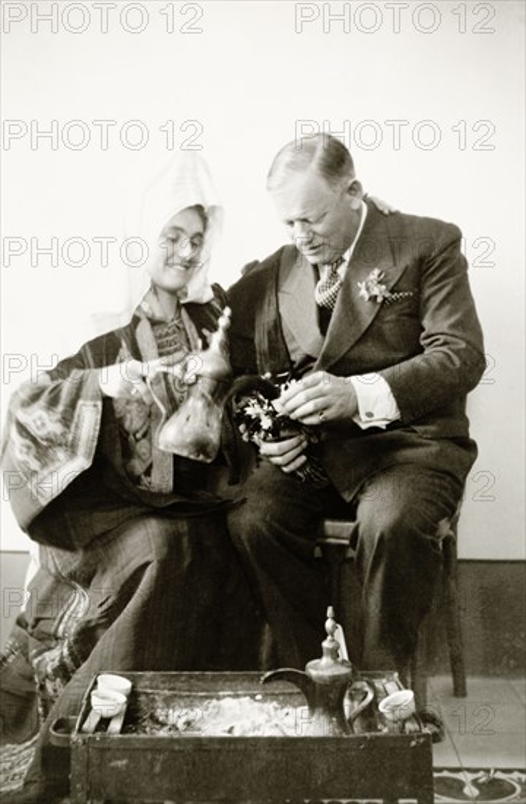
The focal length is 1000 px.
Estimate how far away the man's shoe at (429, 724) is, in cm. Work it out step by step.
Edge pixels: (419, 709), (441, 741)
Physical size across the line of sight ≈ 10.5 cm
Size in pixels = sqrt((441 - 419)^2 + (741 - 709)^2) = 39 px
Depth = focal length * physical size / size in pixels = 1000 * 10.5 / 39 = 269.2 cm
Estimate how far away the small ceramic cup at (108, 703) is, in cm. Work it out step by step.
Edge pixels: (90, 704), (127, 704)
Physical size across the line of sight ≈ 7.8 cm
Size in pixels = 127 - 90 = 37 px
Depth = focal length * physical size / size in pixels = 1000 * 7.8 / 37 = 210.8 cm
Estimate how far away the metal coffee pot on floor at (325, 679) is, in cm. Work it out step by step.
Edge pixels: (279, 668), (344, 735)
Physical size across the line of sight ≈ 19.5 cm
Size in pixels = sqrt((344 - 279)^2 + (735 - 668)^2) = 93 px
Depth = focal length * physical size / size in pixels = 1000 * 19.5 / 93 = 209.7 cm
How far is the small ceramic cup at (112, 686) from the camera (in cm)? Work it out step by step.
Edge pixels: (96, 682), (132, 686)
Physical size across the line of sight ≈ 8.1 cm
Size in pixels = sqrt((132 - 96)^2 + (686 - 682)^2) = 36 px
Depth = focal length * physical size / size in pixels = 1000 * 8.1 / 36 = 225.0 cm
